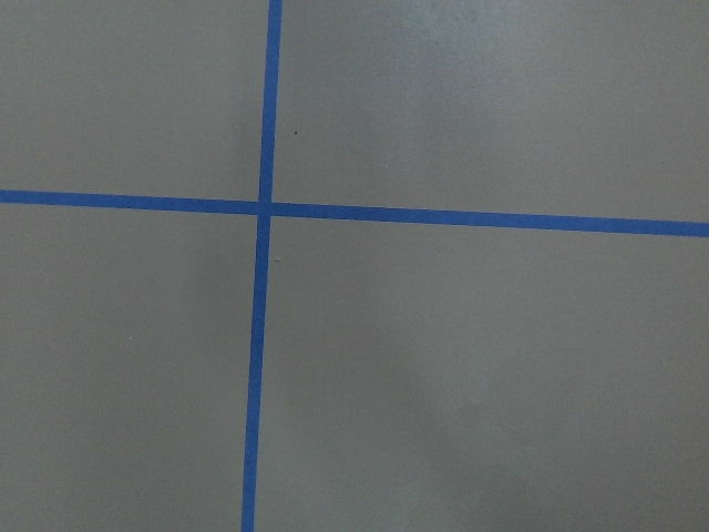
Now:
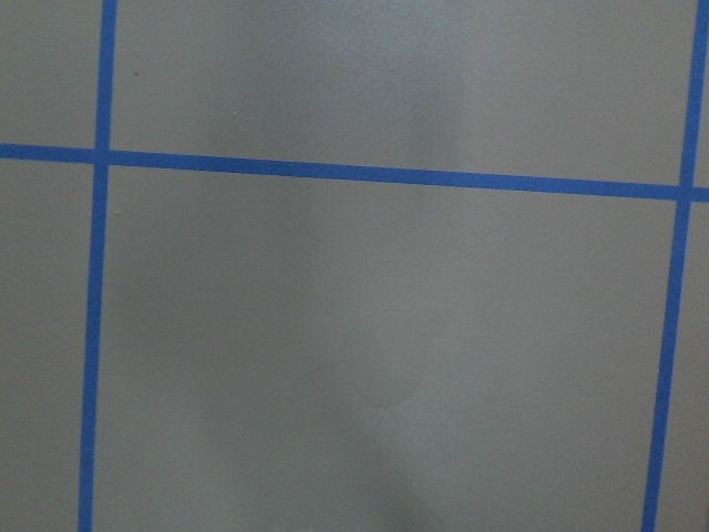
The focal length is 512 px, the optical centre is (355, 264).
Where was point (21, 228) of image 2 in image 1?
[193, 274]
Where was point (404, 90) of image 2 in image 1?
[548, 139]
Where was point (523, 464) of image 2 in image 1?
[671, 503]
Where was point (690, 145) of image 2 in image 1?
out of view
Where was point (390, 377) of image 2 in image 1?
[535, 414]
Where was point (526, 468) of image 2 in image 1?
[675, 507]
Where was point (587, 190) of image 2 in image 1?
out of view
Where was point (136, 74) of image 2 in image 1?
[296, 134]
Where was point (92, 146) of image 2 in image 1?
[257, 200]
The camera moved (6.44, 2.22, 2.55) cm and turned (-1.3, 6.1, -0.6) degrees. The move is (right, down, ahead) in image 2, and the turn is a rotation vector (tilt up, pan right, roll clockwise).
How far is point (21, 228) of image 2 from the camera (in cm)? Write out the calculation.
In image 1: (193, 274)
Lens distortion: small
Without the rotation = (193, 274) rotated by (1.3, -6.1, 0.6) degrees = (131, 260)
Shift in x = 131 - 21 = 110 px
Pixels from centre = 131 - 355 = -224 px
Depth = (focal length * move right - pixels from centre * move ahead) / shift = (512 * 6.44 - (-224) * 2.55) / 110 = (3297.28 - (-571.2)) / 110 = 3868.48 / 110 = 35.2 cm
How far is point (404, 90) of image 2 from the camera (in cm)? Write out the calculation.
In image 1: (548, 139)
Lens distortion: small
Without the rotation = (548, 139) rotated by (1.3, -6.1, 0.6) degrees = (490, 133)
Shift in x = 490 - 404 = 86 px
Pixels from centre = 490 - 355 = 135 px
Depth = (focal length * move right - pixels from centre * move ahead) / shift = (512 * 6.44 - 135 * 2.55) / 86 = (3297.28 - 344.25) / 86 = 2953.03 / 86 = 34.3 cm
